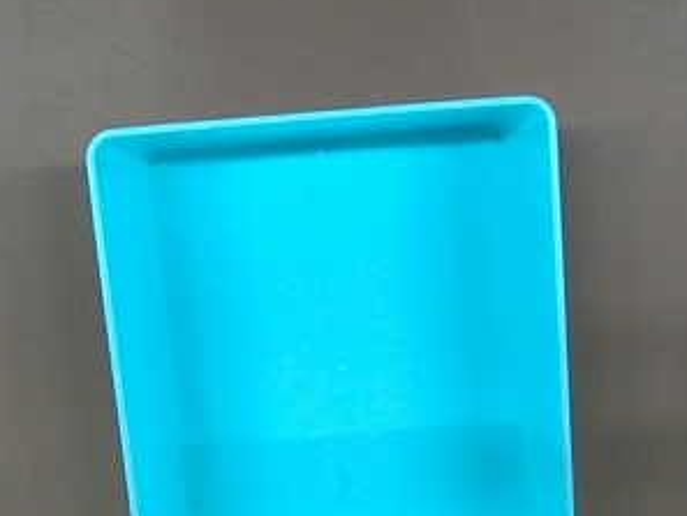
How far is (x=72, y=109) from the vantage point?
0.555m

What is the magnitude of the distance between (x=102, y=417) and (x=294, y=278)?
0.503 feet

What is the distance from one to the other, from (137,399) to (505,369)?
0.228 meters

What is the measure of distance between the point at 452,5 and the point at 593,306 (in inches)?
8.16

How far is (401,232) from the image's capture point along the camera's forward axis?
0.562 meters

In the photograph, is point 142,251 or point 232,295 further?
point 232,295

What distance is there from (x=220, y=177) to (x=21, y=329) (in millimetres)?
160

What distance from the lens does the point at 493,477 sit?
578 millimetres

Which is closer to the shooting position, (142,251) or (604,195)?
(142,251)

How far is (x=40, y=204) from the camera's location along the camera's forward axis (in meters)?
0.561

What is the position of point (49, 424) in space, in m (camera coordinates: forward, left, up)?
(0.576, 0.189, -0.108)

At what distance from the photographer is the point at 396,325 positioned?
568 mm

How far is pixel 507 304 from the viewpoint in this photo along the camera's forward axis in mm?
556

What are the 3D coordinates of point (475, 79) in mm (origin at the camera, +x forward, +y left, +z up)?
(552, -81, 109)

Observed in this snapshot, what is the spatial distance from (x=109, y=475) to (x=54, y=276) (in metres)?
0.134

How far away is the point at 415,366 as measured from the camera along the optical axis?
0.571m

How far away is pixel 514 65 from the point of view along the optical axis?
21.71 inches

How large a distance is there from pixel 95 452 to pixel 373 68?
0.302 meters

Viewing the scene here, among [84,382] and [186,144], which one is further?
[84,382]

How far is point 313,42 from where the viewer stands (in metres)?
0.550

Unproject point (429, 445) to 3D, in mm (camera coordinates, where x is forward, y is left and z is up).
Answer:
(576, -55, -121)
